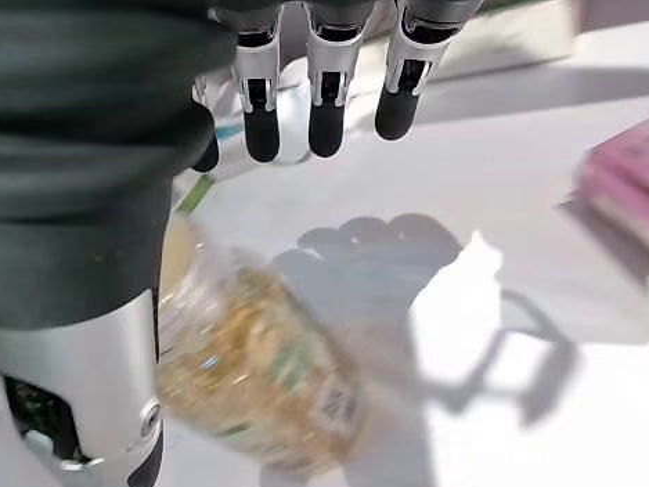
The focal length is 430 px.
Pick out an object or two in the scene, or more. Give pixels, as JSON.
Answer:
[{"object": "medicine bottle", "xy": [258, 364]}]

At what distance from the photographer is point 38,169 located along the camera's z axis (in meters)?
0.04

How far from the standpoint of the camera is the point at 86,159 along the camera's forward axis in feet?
0.15

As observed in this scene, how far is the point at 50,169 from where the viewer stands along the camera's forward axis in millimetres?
45

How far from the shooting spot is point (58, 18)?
39 millimetres

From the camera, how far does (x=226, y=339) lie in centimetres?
11.3

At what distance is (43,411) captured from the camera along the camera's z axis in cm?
6.4

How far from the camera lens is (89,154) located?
0.152 feet

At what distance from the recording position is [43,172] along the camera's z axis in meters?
0.04
